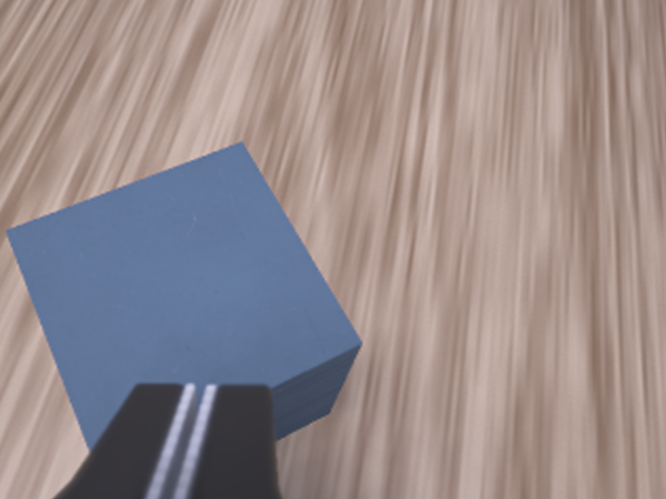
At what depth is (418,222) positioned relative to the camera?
0.213m

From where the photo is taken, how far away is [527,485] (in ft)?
0.588

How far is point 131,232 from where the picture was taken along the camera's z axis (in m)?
0.139

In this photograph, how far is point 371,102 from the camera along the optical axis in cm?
23.3

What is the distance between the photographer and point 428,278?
0.204 m

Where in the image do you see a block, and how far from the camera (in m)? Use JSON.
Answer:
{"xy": [186, 293], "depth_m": 0.134}

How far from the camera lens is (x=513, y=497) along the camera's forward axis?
177 millimetres

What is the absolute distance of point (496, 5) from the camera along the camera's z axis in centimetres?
26.3

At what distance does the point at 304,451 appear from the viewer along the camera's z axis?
17.5 cm
